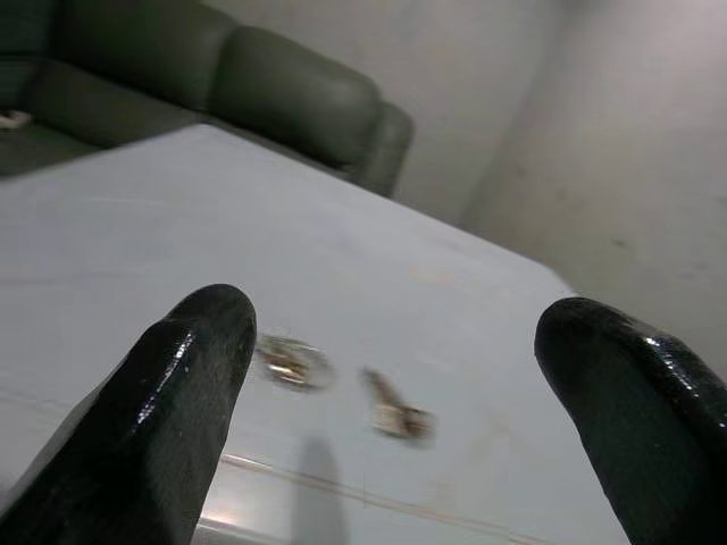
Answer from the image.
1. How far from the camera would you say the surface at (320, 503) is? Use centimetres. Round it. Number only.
19
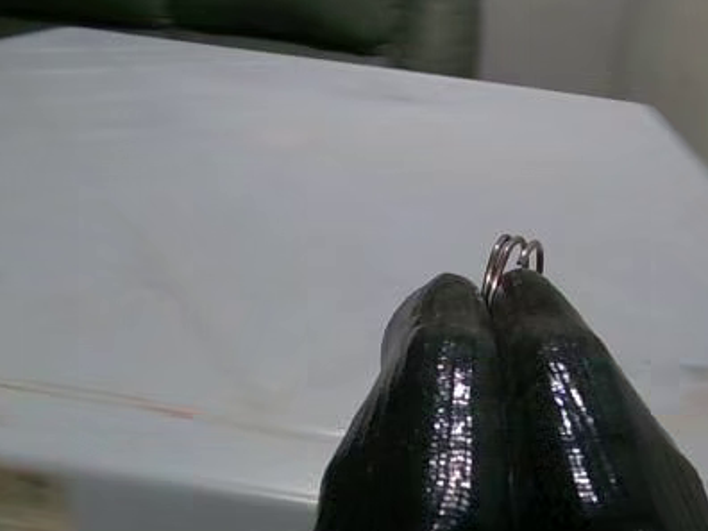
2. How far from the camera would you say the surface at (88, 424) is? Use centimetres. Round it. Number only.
25
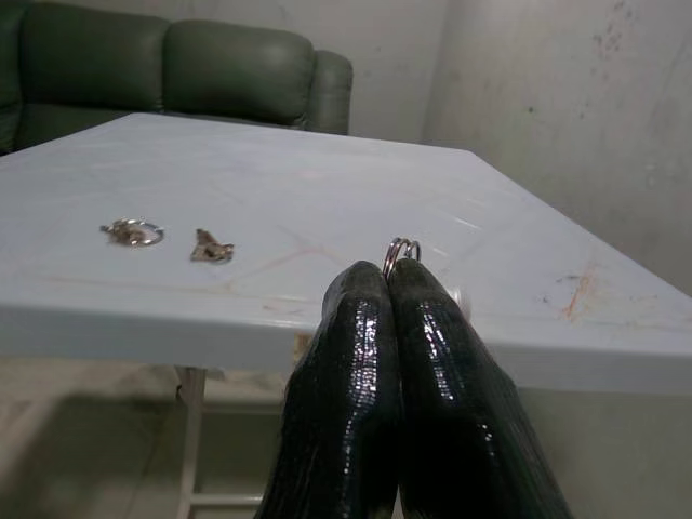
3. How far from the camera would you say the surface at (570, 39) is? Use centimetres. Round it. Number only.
90
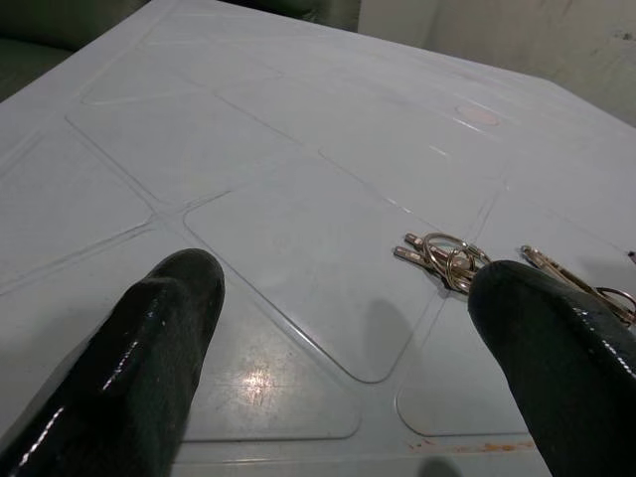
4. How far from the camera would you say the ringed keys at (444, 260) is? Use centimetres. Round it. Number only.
18
